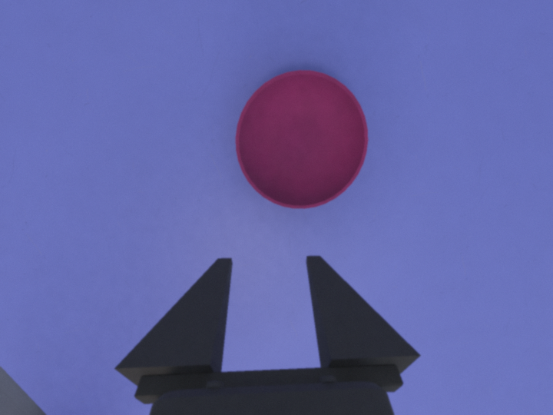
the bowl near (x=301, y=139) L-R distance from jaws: right: 0.033 m
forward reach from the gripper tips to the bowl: 0.132 m
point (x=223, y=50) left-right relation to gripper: left
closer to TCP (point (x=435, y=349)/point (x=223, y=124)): point (x=223, y=124)
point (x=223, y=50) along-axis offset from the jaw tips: 0.167 m
